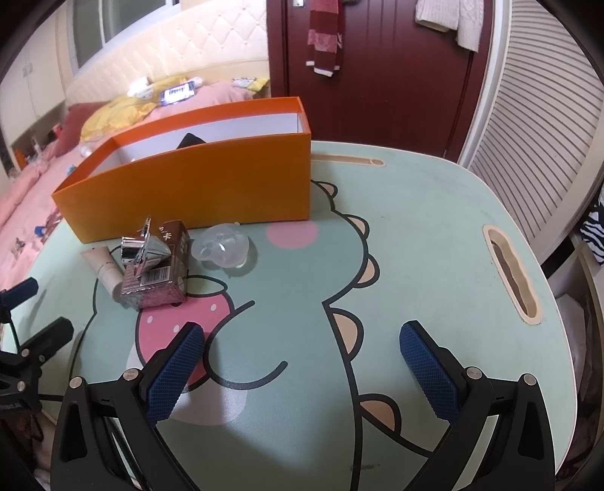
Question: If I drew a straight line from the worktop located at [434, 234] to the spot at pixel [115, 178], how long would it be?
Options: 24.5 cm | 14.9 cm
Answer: 24.5 cm

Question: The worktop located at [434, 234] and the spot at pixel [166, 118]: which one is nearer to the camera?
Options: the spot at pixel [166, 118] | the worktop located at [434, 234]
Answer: the worktop located at [434, 234]

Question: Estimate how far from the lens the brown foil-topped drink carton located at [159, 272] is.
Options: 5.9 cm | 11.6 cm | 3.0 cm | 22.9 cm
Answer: 11.6 cm

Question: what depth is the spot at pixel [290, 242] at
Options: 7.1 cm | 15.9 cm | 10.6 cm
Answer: 15.9 cm

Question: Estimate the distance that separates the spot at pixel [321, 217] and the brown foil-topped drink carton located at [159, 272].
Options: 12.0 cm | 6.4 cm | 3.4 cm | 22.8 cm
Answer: 12.0 cm

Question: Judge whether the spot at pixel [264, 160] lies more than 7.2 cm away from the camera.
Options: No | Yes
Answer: Yes

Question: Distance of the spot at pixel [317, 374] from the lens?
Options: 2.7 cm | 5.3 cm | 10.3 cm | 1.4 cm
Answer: 10.3 cm

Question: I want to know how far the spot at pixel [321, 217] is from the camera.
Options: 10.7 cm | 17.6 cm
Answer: 17.6 cm

